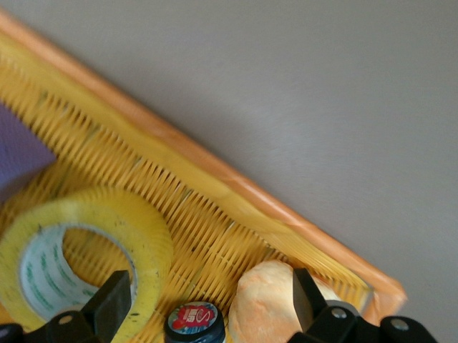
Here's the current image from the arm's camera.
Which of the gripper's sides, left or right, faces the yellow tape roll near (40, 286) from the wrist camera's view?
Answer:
Left.
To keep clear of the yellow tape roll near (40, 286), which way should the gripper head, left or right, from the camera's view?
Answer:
Right.
